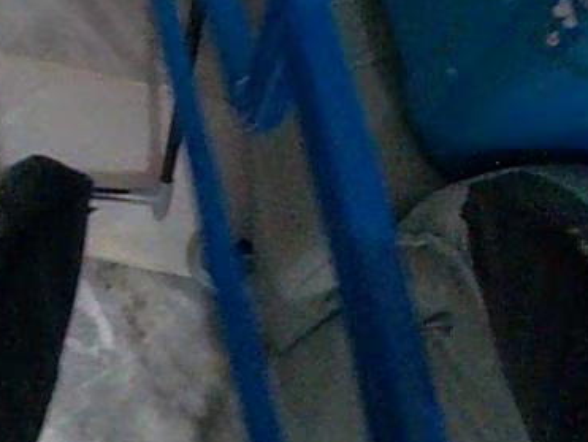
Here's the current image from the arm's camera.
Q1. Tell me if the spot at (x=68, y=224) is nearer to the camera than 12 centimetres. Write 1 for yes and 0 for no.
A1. 1

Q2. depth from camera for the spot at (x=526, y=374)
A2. 8.9 centimetres

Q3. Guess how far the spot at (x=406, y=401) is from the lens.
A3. 7.1 centimetres

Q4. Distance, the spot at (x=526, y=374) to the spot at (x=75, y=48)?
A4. 96.5 centimetres

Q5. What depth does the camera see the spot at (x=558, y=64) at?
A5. 32.7 centimetres

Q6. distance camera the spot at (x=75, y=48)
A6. 93.6 centimetres

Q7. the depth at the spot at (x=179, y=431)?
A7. 75.8 centimetres

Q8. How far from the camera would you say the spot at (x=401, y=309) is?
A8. 7.3 centimetres

